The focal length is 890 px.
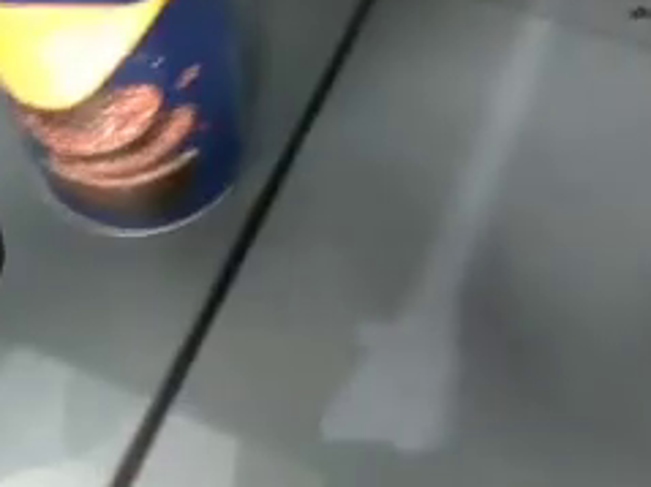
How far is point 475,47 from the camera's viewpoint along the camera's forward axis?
295mm

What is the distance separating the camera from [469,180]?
10.66 inches

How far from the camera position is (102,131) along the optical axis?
0.212 metres

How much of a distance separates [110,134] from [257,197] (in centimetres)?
6.4

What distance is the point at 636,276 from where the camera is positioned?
25.7 centimetres

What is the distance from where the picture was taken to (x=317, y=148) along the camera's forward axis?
275 mm

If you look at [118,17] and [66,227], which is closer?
[118,17]

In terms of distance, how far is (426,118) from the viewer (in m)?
0.282

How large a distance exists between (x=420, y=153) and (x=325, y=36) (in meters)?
0.054

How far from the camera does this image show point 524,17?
0.978 ft

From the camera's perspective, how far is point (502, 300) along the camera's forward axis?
0.253 m

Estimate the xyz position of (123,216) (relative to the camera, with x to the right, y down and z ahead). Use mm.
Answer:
(-57, -8, 251)

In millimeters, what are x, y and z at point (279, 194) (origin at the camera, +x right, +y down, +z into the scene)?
(-14, -15, 267)

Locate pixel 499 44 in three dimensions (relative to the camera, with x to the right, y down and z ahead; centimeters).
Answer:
(5.7, -6.5, 29.6)

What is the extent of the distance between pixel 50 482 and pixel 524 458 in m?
0.124

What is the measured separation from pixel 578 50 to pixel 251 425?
0.161m

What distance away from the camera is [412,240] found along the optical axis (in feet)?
0.856

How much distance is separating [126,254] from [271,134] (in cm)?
5.8

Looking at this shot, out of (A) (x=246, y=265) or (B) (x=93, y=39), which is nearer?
(B) (x=93, y=39)

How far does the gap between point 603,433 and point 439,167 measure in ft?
0.297
